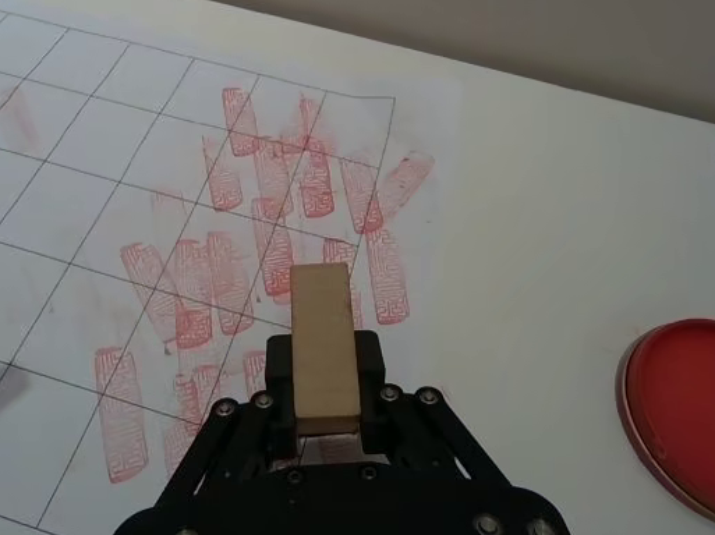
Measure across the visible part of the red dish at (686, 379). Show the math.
Physical span ~ 6.1 cm
Edge pixels: (685, 321), (685, 503)
Span in pixels = 503 - 321 = 182 px
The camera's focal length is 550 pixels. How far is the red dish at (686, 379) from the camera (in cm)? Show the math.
Distance = focal length * physical span / span in pixels = 550 * 6.1 / 182 = 18.4 cm
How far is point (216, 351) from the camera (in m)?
0.191
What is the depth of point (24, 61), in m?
0.256
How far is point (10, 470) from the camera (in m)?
0.168
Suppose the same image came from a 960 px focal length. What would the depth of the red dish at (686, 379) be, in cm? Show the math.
Distance = focal length * physical span / span in pixels = 960 * 6.1 / 182 = 32.2 cm
